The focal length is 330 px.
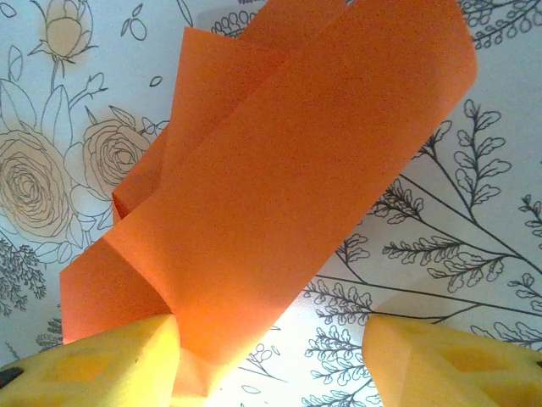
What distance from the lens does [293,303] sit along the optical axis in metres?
0.095

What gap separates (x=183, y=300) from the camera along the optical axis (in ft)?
0.284

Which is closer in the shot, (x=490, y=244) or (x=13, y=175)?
(x=490, y=244)

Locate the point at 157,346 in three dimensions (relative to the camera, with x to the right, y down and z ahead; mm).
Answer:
(-28, 34, 78)

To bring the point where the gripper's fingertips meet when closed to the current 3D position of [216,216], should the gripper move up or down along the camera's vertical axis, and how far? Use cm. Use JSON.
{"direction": "up", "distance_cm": 3.2}

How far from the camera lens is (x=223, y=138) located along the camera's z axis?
2.98 inches

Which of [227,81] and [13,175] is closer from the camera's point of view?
[227,81]

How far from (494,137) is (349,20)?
0.127ft

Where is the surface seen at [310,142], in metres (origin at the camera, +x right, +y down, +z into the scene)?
(0.008, -0.013, 0.072)

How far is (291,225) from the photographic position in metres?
0.078

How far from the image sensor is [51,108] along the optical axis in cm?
10.2

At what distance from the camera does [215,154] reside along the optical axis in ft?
0.251

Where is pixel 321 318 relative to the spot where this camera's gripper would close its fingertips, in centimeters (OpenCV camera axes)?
(1.2, -0.3, 0.0)

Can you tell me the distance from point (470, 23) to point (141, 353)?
0.095 m

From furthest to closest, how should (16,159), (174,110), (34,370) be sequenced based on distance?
(16,159)
(174,110)
(34,370)

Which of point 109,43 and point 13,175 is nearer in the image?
point 109,43

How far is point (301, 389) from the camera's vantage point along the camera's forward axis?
103mm

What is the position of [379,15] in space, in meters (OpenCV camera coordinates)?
(0.021, -0.036, 0.064)

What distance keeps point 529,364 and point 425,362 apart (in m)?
0.019

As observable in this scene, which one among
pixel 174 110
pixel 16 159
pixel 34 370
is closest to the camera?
pixel 34 370

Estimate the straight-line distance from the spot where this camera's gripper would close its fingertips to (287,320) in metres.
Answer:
0.005

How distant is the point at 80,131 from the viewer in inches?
3.98

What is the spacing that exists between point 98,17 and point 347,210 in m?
0.084

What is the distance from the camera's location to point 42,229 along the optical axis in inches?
4.68

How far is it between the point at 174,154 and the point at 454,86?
6.7cm

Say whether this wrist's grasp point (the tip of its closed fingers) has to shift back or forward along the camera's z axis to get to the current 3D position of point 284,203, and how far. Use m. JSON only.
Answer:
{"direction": "back", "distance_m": 0.017}

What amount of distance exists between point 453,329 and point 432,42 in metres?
0.064
